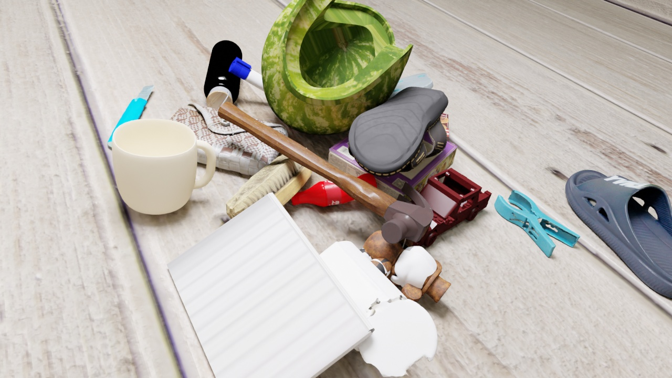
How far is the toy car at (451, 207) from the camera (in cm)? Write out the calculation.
Edges: (458, 172), (412, 244)
Actual span across the view ≈ 12.1 cm
Span in pixels = √((458 - 412)² + (244 - 172)²) = 85 px
Focal length ≈ 480 px
Depth = focal length · actual span / span in pixels = 480 · 12.1 / 85 = 68.3 cm
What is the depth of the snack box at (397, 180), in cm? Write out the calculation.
Edges: (327, 159), (452, 164)
Actual span across the view ≈ 19.4 cm
Span in pixels = √((452 - 327)² + (164 - 159)²) = 125 px
Depth = focal length · actual span / span in pixels = 480 · 19.4 / 125 = 74.5 cm
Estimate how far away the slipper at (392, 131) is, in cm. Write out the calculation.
Edges: (351, 154), (447, 98)
Actual span across the view ≈ 16.0 cm
Span in pixels = √((447 - 351)² + (154 - 98)²) = 111 px
Depth = focal length · actual span / span in pixels = 480 · 16.0 / 111 = 69.2 cm
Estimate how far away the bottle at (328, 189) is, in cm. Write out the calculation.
Edges: (291, 199), (376, 184)
Actual span across the view ≈ 12.1 cm
Span in pixels = √((376 - 291)² + (199 - 184)²) = 86 px
Depth = focal length · actual span / span in pixels = 480 · 12.1 / 86 = 67.5 cm
